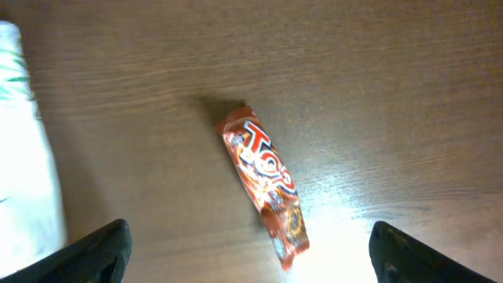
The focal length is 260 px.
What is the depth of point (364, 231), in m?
0.305
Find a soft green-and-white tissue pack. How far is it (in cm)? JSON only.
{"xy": [32, 222], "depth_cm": 20.1}
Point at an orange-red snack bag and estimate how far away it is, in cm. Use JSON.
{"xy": [266, 179], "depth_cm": 23.7}
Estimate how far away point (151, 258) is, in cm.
26.5
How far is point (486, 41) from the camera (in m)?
0.282
